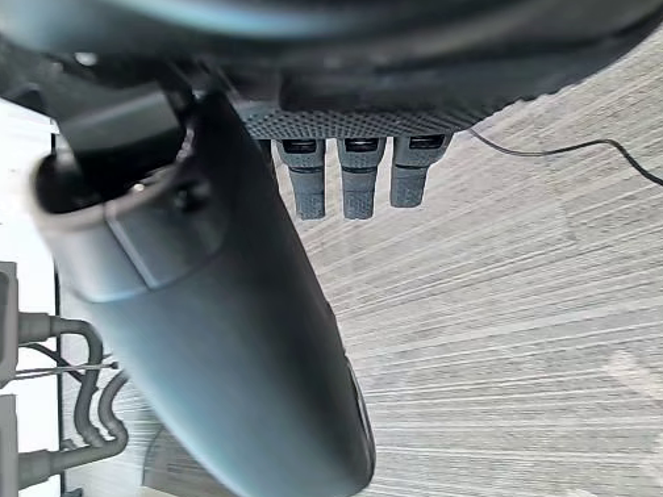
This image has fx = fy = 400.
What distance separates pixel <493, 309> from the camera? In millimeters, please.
651 millimeters

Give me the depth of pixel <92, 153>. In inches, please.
2.0 inches

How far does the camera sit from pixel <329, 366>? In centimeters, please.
6.1 centimeters

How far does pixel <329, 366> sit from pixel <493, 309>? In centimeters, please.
65.4 centimeters

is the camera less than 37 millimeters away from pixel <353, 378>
No

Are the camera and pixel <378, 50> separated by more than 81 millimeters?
No

